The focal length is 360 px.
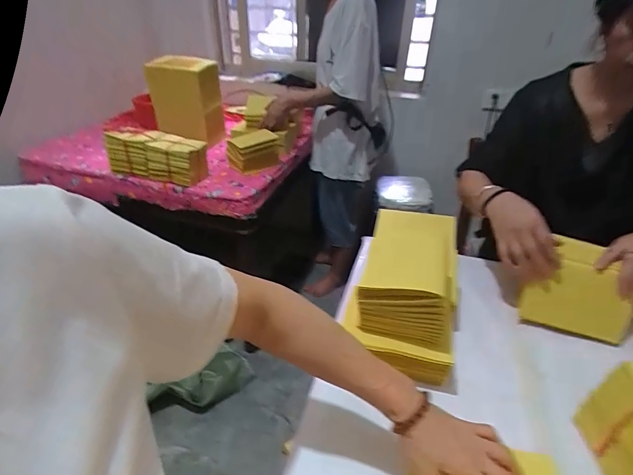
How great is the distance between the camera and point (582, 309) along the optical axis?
624 mm

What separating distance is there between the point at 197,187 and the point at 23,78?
121.2 centimetres

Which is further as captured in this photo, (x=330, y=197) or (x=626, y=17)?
(x=330, y=197)

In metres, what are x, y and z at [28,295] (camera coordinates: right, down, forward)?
(-0.137, 0.028, 0.173)

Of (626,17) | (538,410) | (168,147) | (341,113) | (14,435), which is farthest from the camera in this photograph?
(341,113)

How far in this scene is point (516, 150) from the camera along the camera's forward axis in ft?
3.437

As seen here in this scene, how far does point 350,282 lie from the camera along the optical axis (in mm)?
845

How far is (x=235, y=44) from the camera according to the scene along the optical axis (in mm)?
2117

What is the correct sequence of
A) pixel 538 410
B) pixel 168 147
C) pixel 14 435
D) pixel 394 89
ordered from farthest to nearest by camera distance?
1. pixel 394 89
2. pixel 168 147
3. pixel 538 410
4. pixel 14 435

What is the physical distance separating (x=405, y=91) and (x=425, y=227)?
1.412 meters

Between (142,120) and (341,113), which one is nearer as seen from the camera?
(341,113)

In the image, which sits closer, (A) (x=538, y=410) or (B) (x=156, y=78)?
(A) (x=538, y=410)

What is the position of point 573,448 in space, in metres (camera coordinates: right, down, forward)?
(0.374, 0.307, 0.527)

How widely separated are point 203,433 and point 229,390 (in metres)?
0.206

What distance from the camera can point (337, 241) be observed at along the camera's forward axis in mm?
2015

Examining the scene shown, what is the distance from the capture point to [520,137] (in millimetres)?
995

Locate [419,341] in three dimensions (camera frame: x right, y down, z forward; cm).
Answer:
(14.7, 14.8, 51.7)

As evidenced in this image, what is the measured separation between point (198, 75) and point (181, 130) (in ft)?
0.855

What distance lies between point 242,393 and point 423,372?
46.19 inches

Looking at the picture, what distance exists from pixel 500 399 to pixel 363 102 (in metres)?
1.014

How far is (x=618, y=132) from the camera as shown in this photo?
0.848 meters

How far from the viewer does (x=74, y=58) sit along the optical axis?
1581mm

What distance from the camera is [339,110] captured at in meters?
1.357
